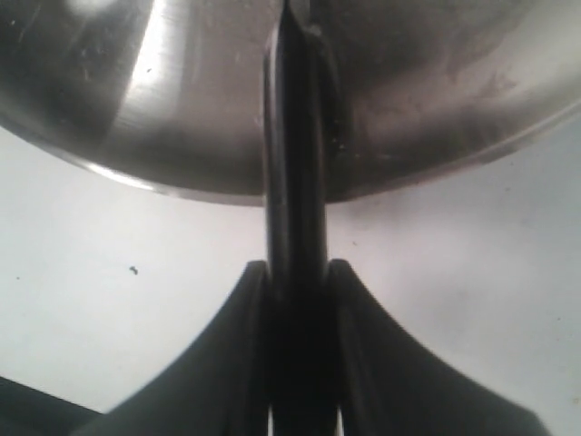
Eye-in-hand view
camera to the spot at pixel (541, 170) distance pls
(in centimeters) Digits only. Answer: 13.2
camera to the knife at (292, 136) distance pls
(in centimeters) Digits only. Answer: 9.8
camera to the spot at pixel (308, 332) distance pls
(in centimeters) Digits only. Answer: 9.7
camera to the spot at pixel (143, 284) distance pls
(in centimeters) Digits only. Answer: 17.4
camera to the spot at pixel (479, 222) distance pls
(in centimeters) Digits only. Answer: 14.1
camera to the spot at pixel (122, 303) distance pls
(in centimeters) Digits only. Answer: 17.9
